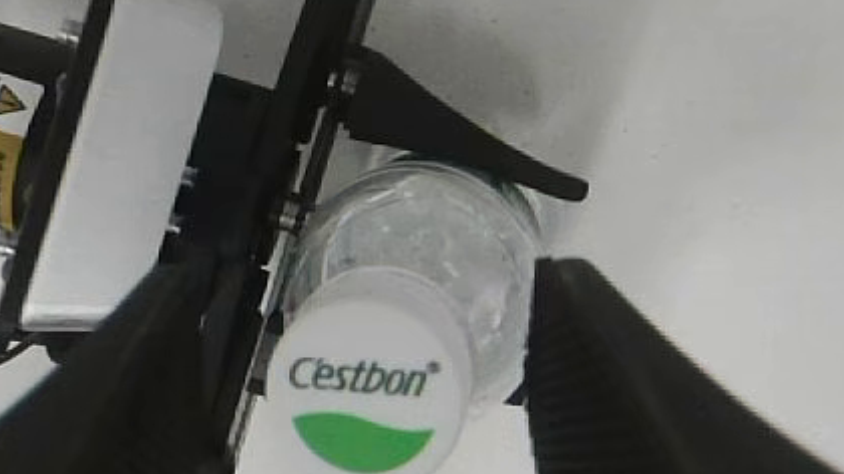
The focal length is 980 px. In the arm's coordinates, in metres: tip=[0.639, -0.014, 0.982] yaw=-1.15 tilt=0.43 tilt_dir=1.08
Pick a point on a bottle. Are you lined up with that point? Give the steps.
Bottle: at (408, 284)
Spot straight below the gripper: (414, 280)
Error right in the picture ~ -0.001 m
Error up in the picture ~ -0.002 m
Picture right, in the arm's axes = (cos(yaw), sin(yaw)) = (cos(-1.15), sin(-1.15)) = (0.408, -0.913)
Picture up, in the arm's axes = (-sin(yaw), cos(yaw)) = (0.913, 0.408)
Move = error right * picture right + error up * picture up = -0.001 * (0.408, -0.913) + (-0.002) * (0.913, 0.408) = (-0.002, 0.000) m
Goal = tip + move = (0.639, -0.014) + (-0.002, 0.000) = (0.637, -0.014) m
Distance to move = sqrt((-0.002)**2 + 0.000**2) = 0.002 m
Lined up (within 0.02 m)? 0.002 < 0.02, so yes
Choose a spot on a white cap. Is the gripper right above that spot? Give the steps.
White cap: at (368, 366)
Spot straight below the gripper: (414, 280)
Error right in the picture ~ -0.005 m
Error up in the picture ~ -0.012 m
Picture right, in the arm's axes = (cos(yaw), sin(yaw)) = (cos(-1.15), sin(-1.15)) = (0.408, -0.913)
Picture up, in the arm's axes = (-sin(yaw), cos(yaw)) = (0.913, 0.408)
Move = error right * picture right + error up * picture up = -0.005 * (0.408, -0.913) + (-0.012) * (0.913, 0.408) = (-0.013, 0.000) m
Goal = tip + move = (0.639, -0.014) + (-0.013, 0.000) = (0.626, -0.014) m
Distance to move = sqrt((-0.013)**2 + 0.000**2) = 0.013 m
Lined up (within 0.02 m)? 0.013 < 0.02, so yes
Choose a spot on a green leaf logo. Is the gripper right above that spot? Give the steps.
Green leaf logo: at (356, 444)
Spot straight below the gripper: (414, 280)
Error right in the picture ~ -0.007 m
Error up in the picture ~ -0.024 m
Picture right, in the arm's axes = (cos(yaw), sin(yaw)) = (cos(-1.15), sin(-1.15)) = (0.408, -0.913)
Picture up, in the arm's axes = (-sin(yaw), cos(yaw)) = (0.913, 0.408)
Move = error right * picture right + error up * picture up = -0.007 * (0.408, -0.913) + (-0.024) * (0.913, 0.408) = (-0.025, -0.003) m
Goal = tip + move = (0.639, -0.014) + (-0.025, -0.003) = (0.614, -0.017) m
Distance to move = sqrt((-0.025)**2 + (-0.003)**2) = 0.025 m
Lined up (within 0.02 m)? 0.025 >= 0.02, so no
